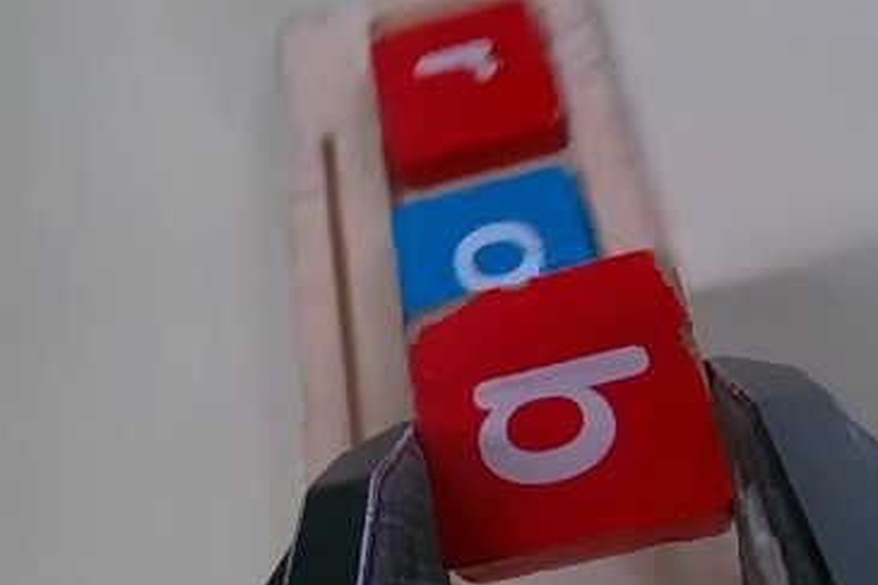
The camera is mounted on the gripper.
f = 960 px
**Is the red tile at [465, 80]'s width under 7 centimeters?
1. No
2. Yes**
2

